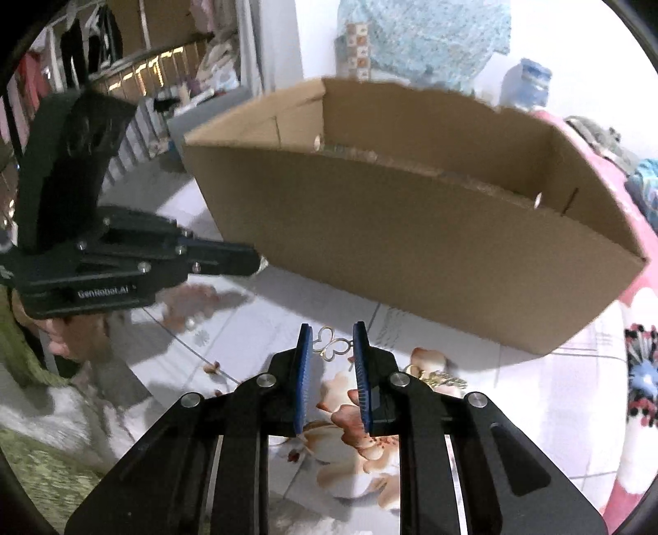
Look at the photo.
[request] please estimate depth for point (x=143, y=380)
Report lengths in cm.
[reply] 16.3 centimetres
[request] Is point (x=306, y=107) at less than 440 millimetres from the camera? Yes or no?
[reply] Yes
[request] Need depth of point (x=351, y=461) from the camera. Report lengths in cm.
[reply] 12.9 centimetres
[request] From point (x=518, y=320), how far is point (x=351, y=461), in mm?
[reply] 140 millimetres
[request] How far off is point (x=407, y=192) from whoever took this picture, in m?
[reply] 0.102 metres
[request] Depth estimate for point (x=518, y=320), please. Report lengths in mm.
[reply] 128 millimetres
